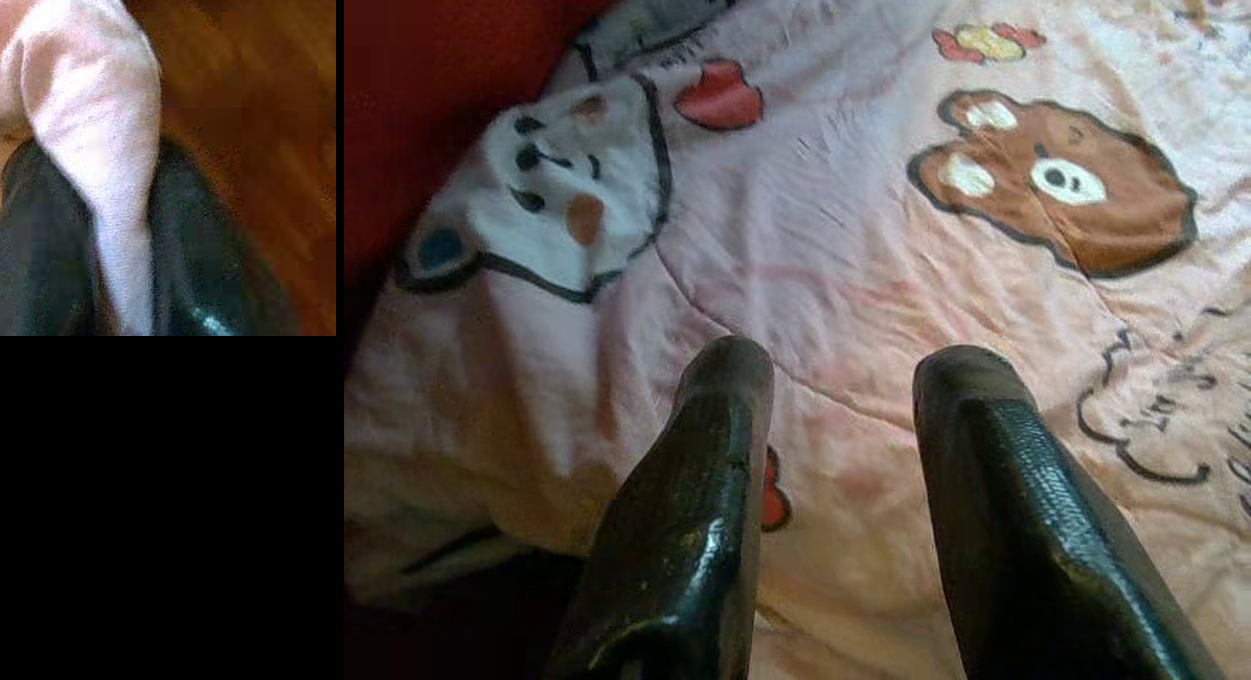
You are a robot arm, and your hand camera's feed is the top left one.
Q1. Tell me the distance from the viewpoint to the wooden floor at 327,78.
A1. 87.8 cm

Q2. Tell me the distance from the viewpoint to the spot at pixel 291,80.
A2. 85.2 cm

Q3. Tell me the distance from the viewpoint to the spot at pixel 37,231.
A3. 5.9 cm

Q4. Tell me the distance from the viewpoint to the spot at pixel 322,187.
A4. 88.2 cm

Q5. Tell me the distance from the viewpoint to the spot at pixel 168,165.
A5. 6.8 cm

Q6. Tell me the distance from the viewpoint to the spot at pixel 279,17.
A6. 84.3 cm

